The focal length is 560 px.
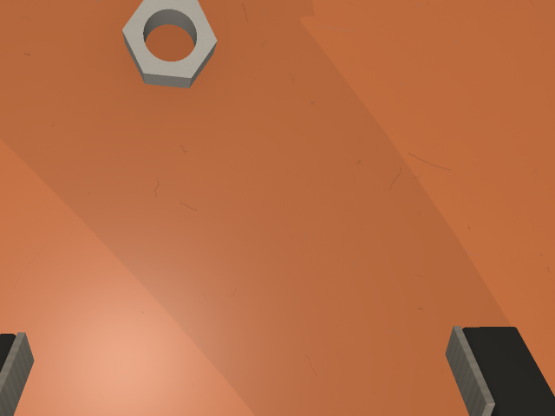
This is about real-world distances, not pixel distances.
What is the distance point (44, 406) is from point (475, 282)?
0.193m

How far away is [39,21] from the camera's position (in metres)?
0.226

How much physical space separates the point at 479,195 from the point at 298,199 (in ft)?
0.279

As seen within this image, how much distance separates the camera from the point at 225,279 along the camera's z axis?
23.7 cm

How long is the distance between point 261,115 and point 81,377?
0.131 meters

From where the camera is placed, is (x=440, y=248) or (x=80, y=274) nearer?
(x=80, y=274)

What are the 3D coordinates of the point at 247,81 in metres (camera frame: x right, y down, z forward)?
(-0.013, -0.054, 0.242)

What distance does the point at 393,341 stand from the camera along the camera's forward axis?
0.251m

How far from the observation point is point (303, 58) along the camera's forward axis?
9.74 inches

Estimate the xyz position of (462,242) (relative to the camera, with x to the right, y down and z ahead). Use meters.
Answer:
(0.084, 0.016, 0.260)

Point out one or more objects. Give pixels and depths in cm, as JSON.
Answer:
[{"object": "nut", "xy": [173, 16], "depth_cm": 22.7}]

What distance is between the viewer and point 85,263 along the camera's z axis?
0.226 m

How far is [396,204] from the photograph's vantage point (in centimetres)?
25.4

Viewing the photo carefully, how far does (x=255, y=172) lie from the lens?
24.1 centimetres

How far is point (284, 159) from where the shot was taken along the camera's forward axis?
0.801 ft

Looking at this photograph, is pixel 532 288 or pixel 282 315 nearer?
pixel 282 315

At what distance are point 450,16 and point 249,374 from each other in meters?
0.185
